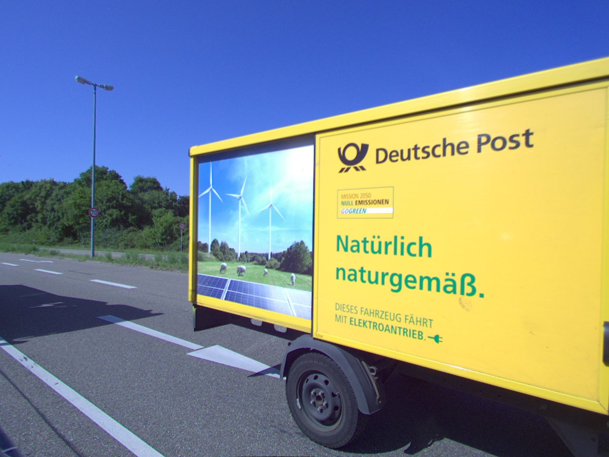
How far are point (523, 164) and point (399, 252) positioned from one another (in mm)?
756

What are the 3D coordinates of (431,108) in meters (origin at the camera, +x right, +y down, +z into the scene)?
(0.69, -0.64, 2.13)

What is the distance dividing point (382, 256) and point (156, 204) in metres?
64.5

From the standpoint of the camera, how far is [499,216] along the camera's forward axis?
196 centimetres

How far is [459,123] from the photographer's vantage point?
208cm

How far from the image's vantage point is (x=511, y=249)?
192cm

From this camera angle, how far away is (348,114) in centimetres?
245

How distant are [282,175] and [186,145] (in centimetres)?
109

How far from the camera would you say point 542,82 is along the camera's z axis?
1819 millimetres

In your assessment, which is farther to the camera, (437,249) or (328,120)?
(328,120)

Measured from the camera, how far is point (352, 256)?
244 centimetres

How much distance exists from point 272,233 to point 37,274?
15.3 meters

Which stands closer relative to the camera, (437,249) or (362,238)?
(437,249)

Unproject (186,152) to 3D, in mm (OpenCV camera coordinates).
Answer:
(-1083, -673, 3407)

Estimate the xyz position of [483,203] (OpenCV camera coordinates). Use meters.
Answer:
(0.91, -0.12, 2.01)

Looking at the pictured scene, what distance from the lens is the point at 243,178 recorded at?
10.4ft

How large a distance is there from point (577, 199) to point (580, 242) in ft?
0.62

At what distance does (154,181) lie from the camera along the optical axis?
68.8 meters

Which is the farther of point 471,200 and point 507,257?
point 471,200

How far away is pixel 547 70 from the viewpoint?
1789mm

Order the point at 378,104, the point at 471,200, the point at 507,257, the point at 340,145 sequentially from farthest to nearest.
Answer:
1. the point at 340,145
2. the point at 378,104
3. the point at 471,200
4. the point at 507,257

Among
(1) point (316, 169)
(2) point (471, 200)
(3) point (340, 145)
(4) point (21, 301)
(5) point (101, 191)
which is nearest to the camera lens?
(2) point (471, 200)

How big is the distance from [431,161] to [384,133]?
0.33 meters
